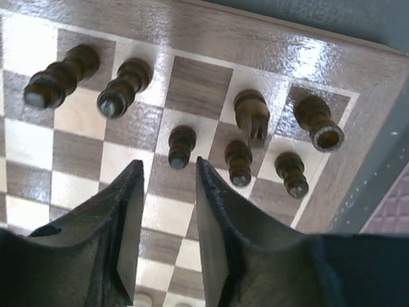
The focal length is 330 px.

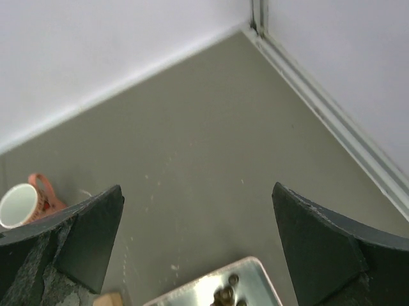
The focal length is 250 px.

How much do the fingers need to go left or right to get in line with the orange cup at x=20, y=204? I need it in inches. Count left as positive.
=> 11.7
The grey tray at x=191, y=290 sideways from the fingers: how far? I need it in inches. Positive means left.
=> 0.6
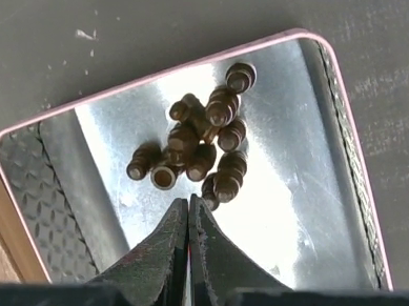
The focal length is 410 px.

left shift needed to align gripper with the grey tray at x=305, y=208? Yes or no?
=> No
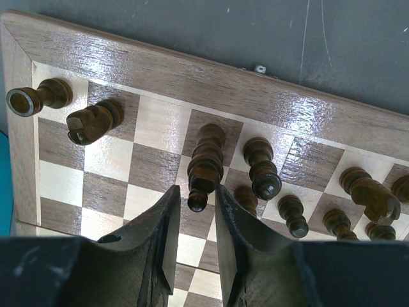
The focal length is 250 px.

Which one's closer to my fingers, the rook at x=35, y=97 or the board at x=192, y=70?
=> board
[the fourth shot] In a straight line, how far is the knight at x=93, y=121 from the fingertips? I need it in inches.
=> 2.7
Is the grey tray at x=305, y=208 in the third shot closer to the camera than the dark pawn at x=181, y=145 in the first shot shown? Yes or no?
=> No
